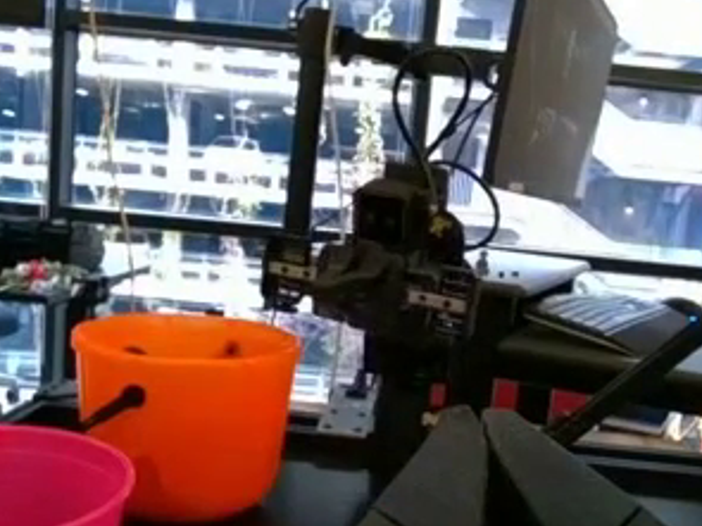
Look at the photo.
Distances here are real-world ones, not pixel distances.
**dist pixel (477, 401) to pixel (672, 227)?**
approx 2.57 metres

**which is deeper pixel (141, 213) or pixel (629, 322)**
Pixel (141, 213), by depth.

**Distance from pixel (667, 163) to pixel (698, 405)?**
approx 2.59 metres

